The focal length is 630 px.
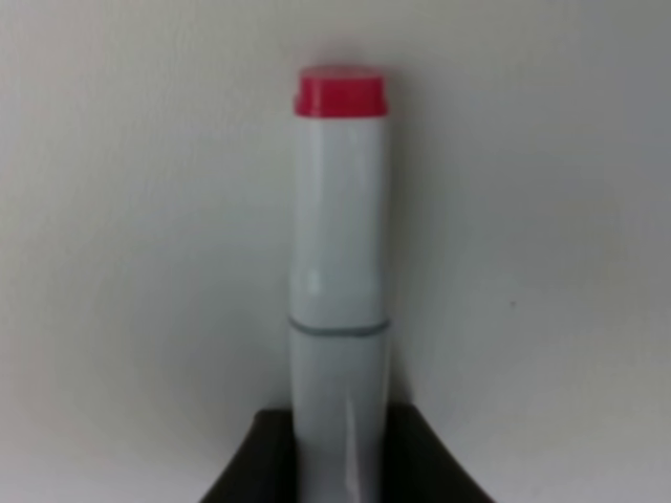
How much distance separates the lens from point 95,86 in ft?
0.284

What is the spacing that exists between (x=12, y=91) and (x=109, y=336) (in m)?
0.039

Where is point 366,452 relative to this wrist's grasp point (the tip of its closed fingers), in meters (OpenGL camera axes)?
(0.001, -0.002, 0.021)

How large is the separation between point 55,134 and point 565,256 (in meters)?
0.079

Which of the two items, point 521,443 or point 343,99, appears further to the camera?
point 521,443

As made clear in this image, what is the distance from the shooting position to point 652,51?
0.092m

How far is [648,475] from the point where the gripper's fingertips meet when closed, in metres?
0.058

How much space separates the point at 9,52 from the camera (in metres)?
0.083

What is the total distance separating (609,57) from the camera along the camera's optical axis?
0.300 ft

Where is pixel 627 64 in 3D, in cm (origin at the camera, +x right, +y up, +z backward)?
(4.1, 2.7, -9.2)

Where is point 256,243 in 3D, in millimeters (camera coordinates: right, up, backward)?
(-13, 2, -100)

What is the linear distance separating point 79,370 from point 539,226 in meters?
0.077

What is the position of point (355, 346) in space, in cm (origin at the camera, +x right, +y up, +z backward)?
(0.2, -1.4, -9.6)

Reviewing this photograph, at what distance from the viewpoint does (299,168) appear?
9.1 cm

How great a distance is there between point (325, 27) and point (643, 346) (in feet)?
0.254

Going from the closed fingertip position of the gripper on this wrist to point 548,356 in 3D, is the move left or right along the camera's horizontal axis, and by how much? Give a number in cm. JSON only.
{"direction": "right", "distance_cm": 3.3}

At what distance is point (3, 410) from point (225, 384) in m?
0.035

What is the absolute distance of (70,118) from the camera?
0.287ft

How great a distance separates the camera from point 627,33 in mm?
90

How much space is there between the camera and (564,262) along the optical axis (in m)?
0.105

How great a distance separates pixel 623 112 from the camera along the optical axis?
0.095 meters

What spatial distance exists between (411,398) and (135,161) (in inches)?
2.40
